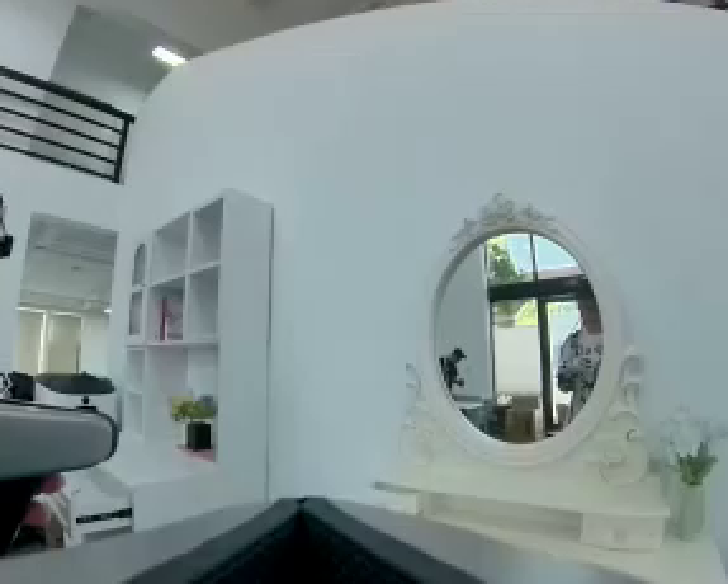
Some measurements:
in the picture how much farther away the surface at (216, 153) is than the surface at (528, 158)
Around 1015 millimeters.

i need the depth for the dressing table at (551, 514)
Around 820 millimeters.

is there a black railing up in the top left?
yes, there's a black railing up there.

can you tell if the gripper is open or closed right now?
not for sure, only a dark, pointed shape shows at the bottom edge and no separate jaws are clear.

The surface at (452, 397) or the surface at (92, 16): which one is farther away from the camera?
The surface at (92, 16).

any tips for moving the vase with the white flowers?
grip the vase gently, keep it upright

